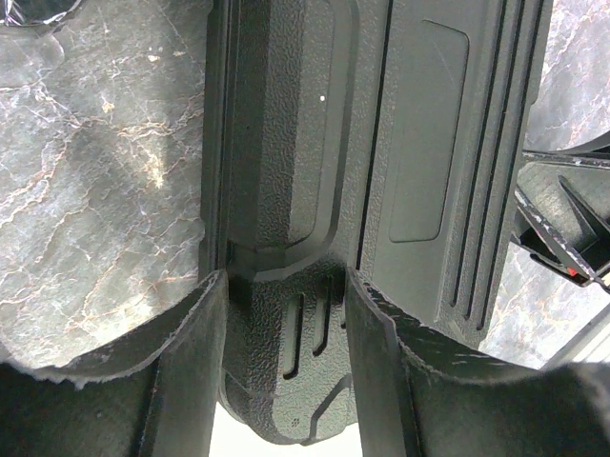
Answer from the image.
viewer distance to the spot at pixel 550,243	23.3 centimeters.
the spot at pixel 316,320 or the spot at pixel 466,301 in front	The spot at pixel 316,320.
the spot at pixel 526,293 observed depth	35.4 centimeters.
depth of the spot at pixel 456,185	17.3 centimeters.
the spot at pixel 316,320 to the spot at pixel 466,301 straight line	8.2 centimeters.
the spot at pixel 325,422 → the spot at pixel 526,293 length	26.3 centimeters.
